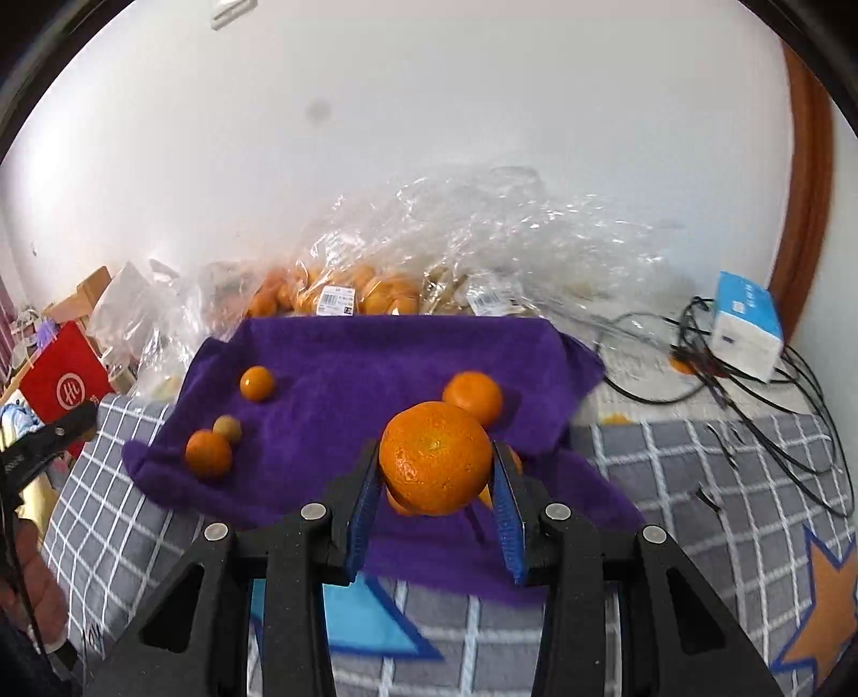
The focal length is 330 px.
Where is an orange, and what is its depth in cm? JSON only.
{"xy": [433, 451], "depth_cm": 9.9}
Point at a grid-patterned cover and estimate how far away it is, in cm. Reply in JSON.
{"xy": [498, 644], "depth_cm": 12.7}
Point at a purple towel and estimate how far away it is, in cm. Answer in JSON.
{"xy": [347, 373], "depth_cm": 29.7}
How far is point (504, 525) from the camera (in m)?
0.085
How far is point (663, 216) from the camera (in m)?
0.313
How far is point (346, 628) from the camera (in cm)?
14.0
